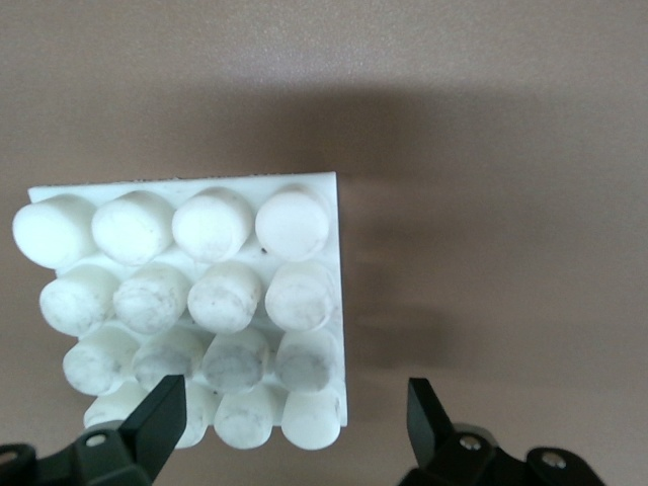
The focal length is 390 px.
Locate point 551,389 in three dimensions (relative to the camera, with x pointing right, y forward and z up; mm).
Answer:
(111, 191, -71)

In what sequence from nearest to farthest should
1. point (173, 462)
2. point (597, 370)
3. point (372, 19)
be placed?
point (372, 19) < point (597, 370) < point (173, 462)

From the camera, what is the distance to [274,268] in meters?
0.162

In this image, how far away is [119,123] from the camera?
15.9 centimetres

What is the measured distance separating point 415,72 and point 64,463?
0.165 metres

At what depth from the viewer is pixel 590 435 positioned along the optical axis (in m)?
0.199

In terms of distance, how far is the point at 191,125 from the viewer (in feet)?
0.517

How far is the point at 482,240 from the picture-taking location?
0.548 ft

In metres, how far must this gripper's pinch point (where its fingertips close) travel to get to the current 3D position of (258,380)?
0.018

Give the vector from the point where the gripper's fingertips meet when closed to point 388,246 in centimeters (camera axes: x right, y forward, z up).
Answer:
(3.8, 0.7, 5.9)

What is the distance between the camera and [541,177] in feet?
0.512

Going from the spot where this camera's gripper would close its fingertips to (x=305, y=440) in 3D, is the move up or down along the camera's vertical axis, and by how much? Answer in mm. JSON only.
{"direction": "down", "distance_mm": 25}

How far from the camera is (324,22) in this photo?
0.466 ft

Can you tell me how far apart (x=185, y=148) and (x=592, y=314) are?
19.3 centimetres

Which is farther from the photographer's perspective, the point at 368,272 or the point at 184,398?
the point at 368,272

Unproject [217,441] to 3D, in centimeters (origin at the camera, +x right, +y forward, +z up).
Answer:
(-6.1, 21.7, -11.0)

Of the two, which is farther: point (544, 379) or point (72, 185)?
point (544, 379)

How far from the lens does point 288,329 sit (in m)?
0.154

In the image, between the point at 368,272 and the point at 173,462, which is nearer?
the point at 368,272

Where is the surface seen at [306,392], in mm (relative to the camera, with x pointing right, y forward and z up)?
(-8, 163, -62)

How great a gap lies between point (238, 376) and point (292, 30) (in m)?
0.136

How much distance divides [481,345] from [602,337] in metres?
0.055

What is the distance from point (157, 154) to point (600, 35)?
174 mm

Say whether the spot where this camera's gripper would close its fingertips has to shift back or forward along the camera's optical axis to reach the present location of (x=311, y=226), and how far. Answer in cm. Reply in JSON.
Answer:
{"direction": "back", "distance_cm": 2.0}

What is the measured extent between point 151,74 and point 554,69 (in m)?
0.152

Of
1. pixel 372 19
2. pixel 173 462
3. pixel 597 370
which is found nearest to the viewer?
pixel 372 19

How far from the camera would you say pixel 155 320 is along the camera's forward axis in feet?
0.514
